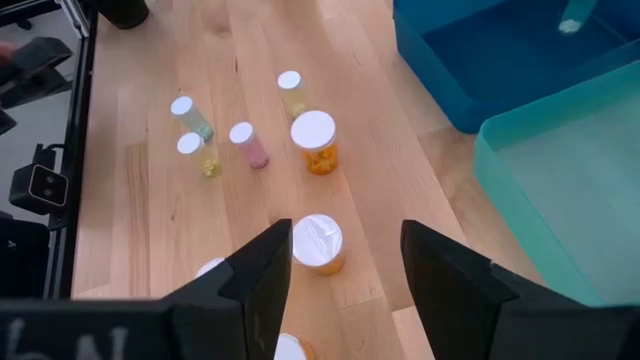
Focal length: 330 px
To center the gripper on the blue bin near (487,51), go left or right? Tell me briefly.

That's right.

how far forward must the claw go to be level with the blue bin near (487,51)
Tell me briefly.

35.4 centimeters along the approach axis.

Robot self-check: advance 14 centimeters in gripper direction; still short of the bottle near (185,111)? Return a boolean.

True

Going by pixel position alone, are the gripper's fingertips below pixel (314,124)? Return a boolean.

True.

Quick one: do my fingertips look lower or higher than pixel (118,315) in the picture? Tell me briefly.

The fingertips are higher in the picture.

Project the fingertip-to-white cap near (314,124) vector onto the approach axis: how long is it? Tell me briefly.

23.1 centimeters ahead.

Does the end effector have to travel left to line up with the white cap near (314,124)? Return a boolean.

True

